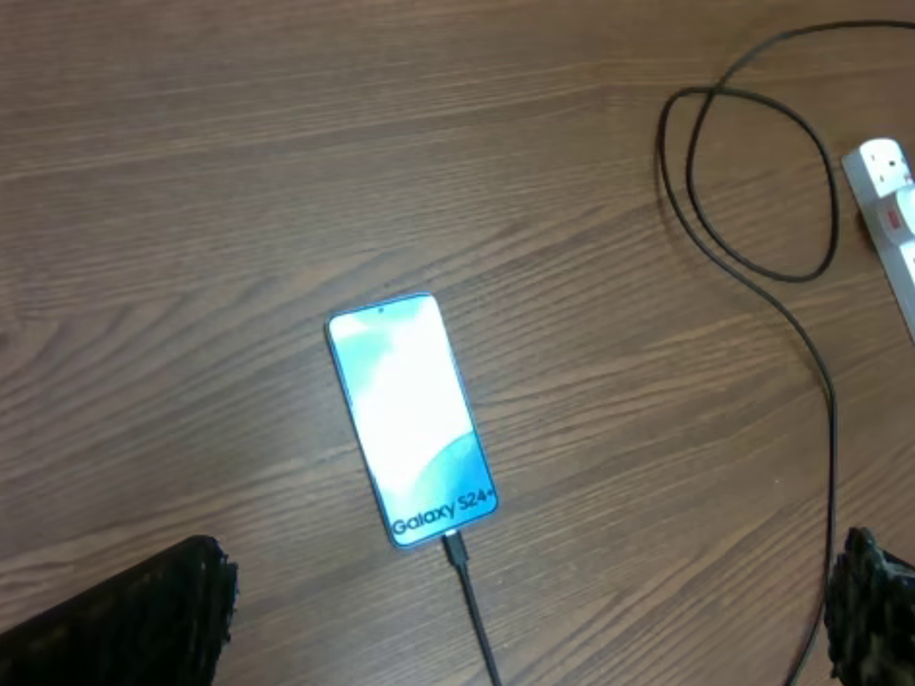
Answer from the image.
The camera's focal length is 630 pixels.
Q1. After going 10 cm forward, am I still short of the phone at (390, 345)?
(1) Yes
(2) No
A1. (1)

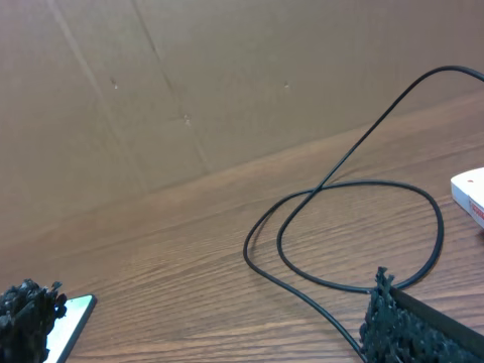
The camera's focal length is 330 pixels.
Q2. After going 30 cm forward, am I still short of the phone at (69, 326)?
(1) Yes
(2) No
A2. (2)

